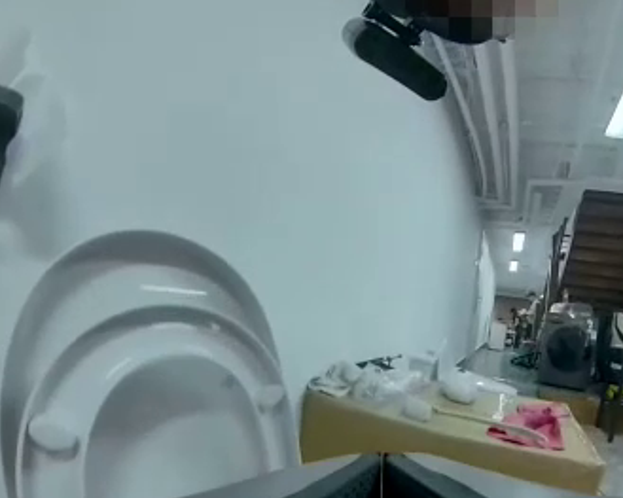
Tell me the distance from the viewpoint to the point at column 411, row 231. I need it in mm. 1466 mm from the camera.
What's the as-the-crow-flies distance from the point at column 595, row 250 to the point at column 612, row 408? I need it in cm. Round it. 224 cm or so.
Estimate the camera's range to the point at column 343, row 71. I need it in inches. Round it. Roughly 38 in from the viewpoint.
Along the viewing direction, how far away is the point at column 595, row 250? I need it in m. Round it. Roughly 2.79 m.
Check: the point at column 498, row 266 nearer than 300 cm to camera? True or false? False.
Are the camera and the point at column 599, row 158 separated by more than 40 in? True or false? True.
